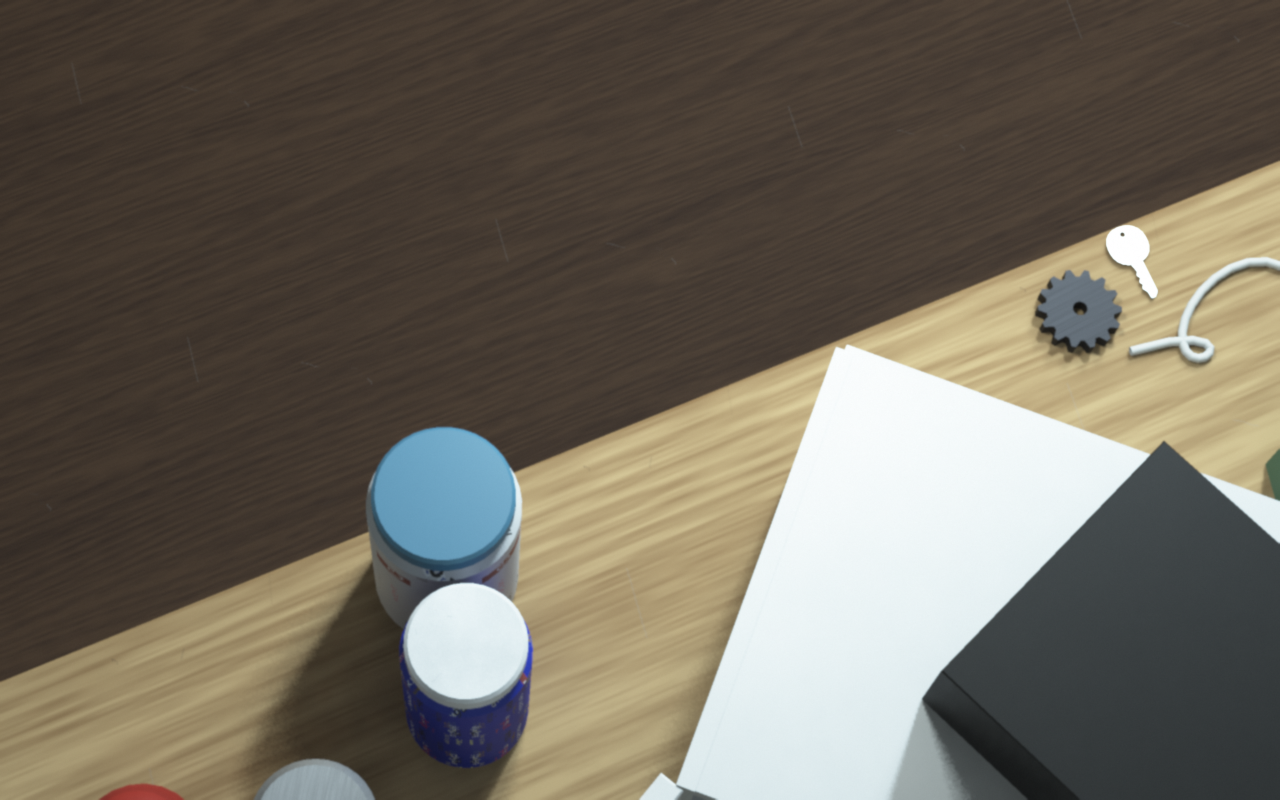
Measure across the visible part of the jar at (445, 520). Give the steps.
Actual size ≈ 8.3 cm
Opposite edges: (433, 428), (454, 584)
Size in the image = √((454 - 433)² + (584 - 428)²) = 157 px
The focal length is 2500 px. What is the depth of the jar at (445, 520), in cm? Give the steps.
Depth = focal length · actual size / size in the image = 2500 · 8.3 / 157 = 132.2 cm
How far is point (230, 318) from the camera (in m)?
2.356
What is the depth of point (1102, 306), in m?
1.511
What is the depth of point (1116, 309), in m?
1.511
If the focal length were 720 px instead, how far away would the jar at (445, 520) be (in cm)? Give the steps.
Depth = focal length · actual size / size in the image = 720 · 8.3 / 157 = 38.1 cm
